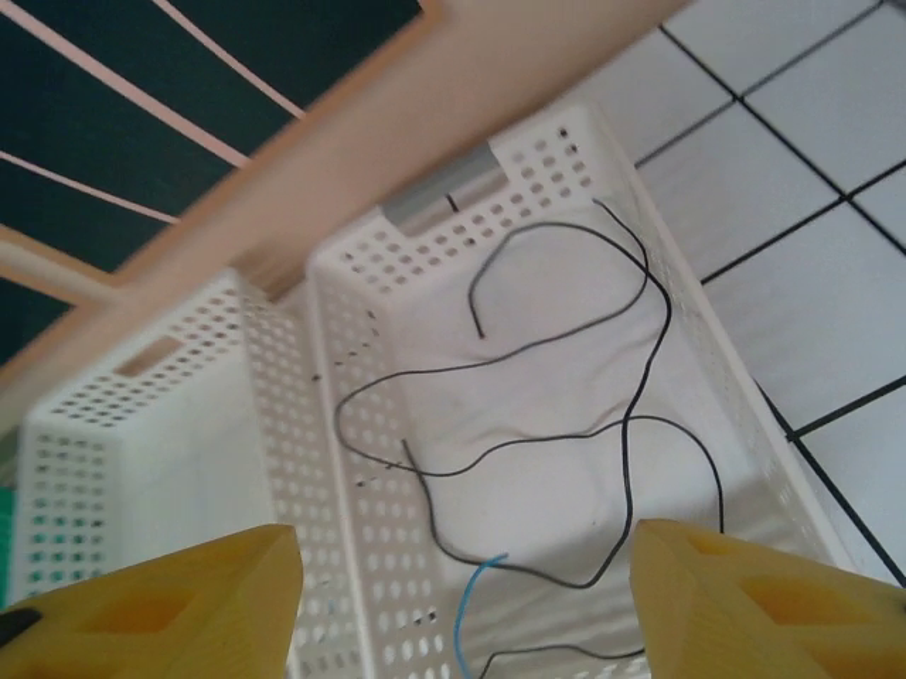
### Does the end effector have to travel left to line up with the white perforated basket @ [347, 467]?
Yes

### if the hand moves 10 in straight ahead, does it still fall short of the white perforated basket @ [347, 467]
No

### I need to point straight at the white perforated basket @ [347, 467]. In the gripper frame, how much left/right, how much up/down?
2.4 in to the left, 5.0 in down

